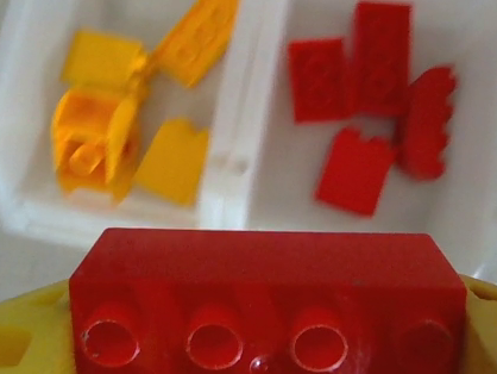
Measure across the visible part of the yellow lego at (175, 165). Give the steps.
Actual size ~ 4.1 cm
Opposite edges: (160, 196), (194, 128)
Size in pixels = sqrt((194 - 160)**2 + (196 - 128)**2) = 76 px
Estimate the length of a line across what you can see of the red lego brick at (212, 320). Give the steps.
Actual size ~ 6.0 cm
Opposite edges: (73, 320), (464, 320)
Size in pixels = 464 - 73 = 391 px
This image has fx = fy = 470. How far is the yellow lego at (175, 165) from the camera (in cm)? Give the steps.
Distance from the camera = focal length * actual size / size in pixels = 470 * 4.1 / 76 = 25.4 cm
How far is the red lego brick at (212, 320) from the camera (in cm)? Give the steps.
Distance from the camera = focal length * actual size / size in pixels = 470 * 6.0 / 391 = 7.2 cm
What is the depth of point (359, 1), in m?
0.269
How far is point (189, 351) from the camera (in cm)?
7.1
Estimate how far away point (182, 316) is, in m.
0.072
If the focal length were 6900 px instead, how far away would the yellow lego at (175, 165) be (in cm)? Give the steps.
Distance from the camera = focal length * actual size / size in pixels = 6900 * 4.1 / 76 = 372.2 cm
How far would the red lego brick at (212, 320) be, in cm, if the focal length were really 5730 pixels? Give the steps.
Distance from the camera = focal length * actual size / size in pixels = 5730 * 6.0 / 391 = 87.9 cm
